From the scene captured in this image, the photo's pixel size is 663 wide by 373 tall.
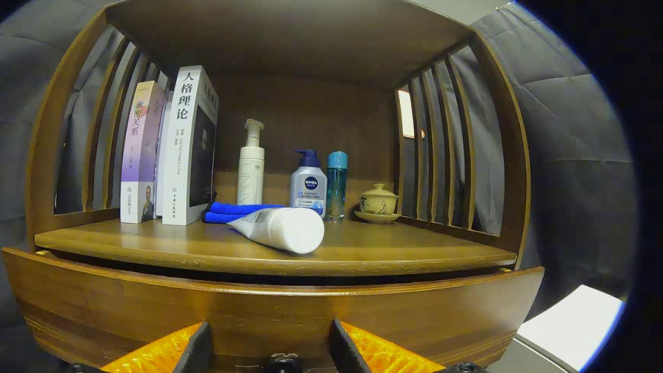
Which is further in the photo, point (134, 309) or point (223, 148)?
point (223, 148)

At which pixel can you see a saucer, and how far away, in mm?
(378, 218), 467 mm

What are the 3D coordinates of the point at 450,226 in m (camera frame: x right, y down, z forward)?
(0.201, 0.065, 0.382)

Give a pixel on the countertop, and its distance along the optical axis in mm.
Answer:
[161, 244], 174 mm

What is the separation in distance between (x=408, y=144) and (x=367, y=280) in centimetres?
44.5

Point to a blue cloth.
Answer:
(238, 211)

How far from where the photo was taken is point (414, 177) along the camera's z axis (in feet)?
1.672

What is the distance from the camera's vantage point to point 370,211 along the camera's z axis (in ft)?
1.559

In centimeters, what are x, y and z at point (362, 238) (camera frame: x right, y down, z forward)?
(3.9, 6.9, 29.7)

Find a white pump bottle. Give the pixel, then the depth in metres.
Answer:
[251,166], 0.404 metres

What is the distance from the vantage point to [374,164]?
0.578 metres

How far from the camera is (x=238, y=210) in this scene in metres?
0.338

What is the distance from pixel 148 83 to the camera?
0.268 m

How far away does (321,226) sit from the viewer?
0.198 metres

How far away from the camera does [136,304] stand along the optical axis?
103 mm

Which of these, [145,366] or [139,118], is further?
[139,118]

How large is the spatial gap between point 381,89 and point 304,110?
0.216m

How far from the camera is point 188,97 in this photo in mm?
288

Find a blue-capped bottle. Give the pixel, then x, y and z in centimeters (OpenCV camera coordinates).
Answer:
(308, 182), at (-3.8, -0.8, 42.3)

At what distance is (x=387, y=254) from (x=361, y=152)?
0.388 m

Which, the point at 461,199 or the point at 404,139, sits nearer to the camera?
the point at 461,199

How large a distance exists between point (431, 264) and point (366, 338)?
0.370 feet

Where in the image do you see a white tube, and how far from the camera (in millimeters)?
[280, 228], 188 millimeters
